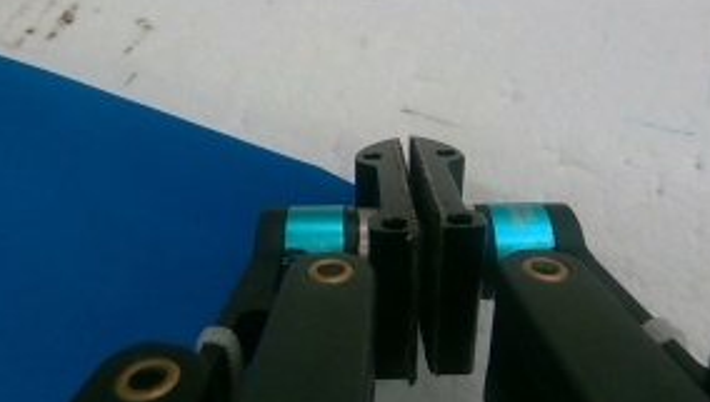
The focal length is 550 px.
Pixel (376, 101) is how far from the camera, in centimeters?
about 13.9cm
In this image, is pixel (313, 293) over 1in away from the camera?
yep
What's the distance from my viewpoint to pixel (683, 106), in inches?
about 4.8in
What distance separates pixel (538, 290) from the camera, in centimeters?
about 6.9cm
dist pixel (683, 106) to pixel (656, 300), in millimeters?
about 47mm
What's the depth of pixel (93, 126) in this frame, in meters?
about 0.150m
